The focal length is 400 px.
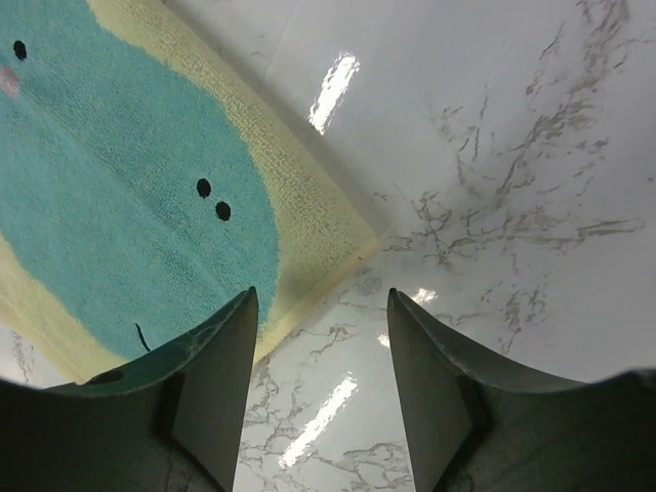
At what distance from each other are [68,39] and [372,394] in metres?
0.216

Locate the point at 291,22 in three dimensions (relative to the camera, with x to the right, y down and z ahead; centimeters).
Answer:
(-1.3, -8.4, 14.9)

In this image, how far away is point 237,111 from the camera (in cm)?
15.7

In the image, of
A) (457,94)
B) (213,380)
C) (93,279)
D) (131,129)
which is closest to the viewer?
(213,380)

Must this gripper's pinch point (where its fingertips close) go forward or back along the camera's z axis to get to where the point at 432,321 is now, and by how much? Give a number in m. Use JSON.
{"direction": "back", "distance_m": 0.036}

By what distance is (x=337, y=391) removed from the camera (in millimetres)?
198

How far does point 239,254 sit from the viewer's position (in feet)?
0.600

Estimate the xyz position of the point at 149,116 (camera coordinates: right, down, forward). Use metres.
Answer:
(-0.079, -0.059, 0.179)

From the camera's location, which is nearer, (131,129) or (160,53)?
(160,53)

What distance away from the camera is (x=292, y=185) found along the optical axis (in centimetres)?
16.0

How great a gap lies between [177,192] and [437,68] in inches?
4.86

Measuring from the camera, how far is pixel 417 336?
0.345 ft

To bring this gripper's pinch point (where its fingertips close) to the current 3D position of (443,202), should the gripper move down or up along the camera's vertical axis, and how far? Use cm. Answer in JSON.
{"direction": "up", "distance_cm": 3.8}

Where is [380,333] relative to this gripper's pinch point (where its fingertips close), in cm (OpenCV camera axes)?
(2.6, 1.8, 3.0)

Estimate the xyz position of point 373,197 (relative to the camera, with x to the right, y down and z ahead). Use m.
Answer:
(0.019, -0.020, 0.160)

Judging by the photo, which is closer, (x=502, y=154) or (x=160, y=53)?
(x=502, y=154)

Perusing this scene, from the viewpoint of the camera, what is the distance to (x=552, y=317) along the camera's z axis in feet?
0.491

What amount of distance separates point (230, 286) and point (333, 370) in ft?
0.211

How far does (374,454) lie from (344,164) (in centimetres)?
14.6

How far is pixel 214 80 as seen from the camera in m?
0.156

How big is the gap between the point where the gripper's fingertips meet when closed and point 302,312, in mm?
34

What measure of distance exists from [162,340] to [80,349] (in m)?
0.075

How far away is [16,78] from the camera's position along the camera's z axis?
0.194 metres

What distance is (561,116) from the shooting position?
0.422 ft

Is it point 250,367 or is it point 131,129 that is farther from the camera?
point 131,129

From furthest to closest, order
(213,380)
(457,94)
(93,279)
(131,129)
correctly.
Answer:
(93,279), (131,129), (457,94), (213,380)

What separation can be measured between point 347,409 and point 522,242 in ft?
0.380
